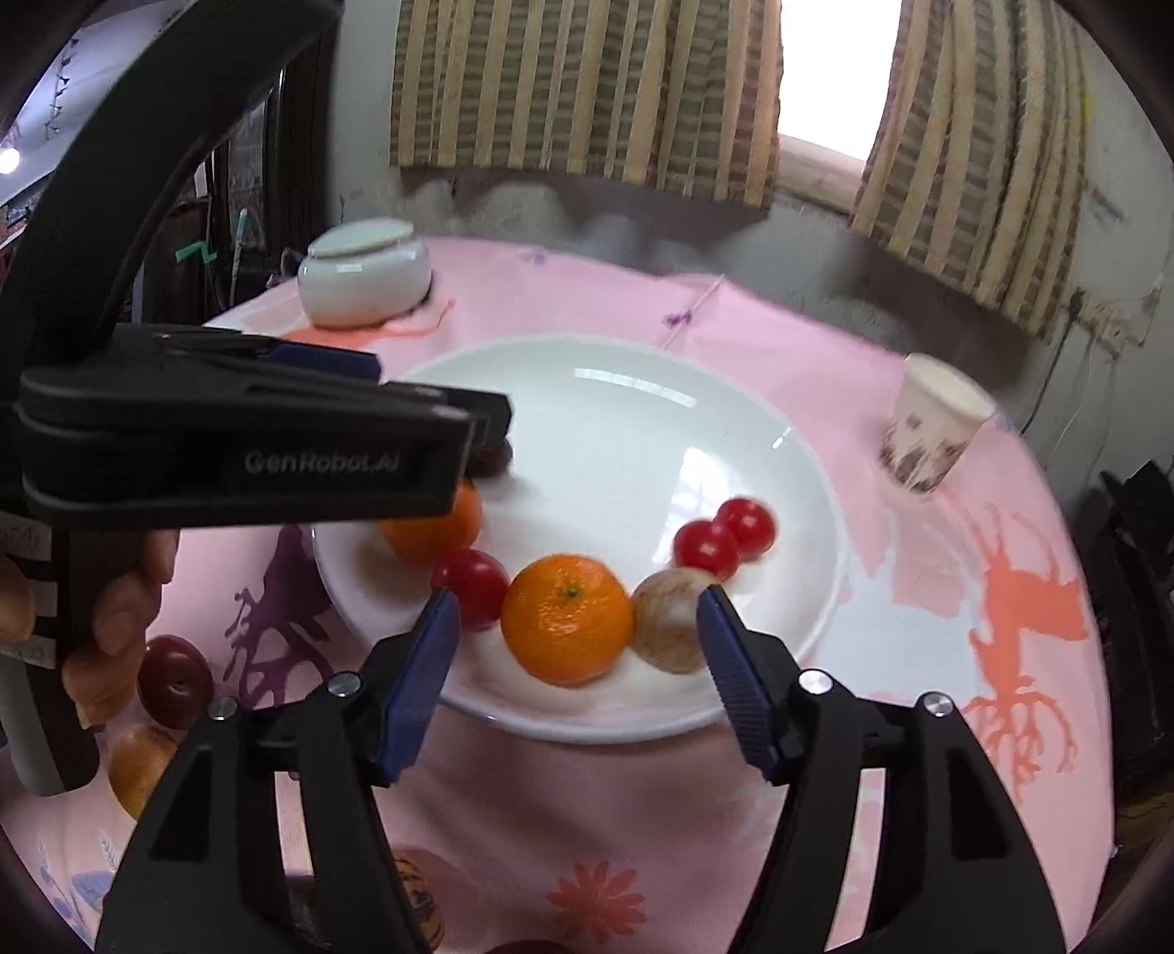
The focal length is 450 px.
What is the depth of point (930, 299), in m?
0.644
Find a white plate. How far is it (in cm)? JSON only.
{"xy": [629, 442], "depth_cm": 26.6}
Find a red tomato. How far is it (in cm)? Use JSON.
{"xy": [703, 544], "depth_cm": 18.3}
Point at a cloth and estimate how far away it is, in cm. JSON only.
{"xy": [637, 849], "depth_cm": 11.4}
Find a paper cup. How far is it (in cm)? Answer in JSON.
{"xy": [943, 409], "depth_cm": 20.3}
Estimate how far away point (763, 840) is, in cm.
11.4
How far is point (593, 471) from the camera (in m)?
0.247
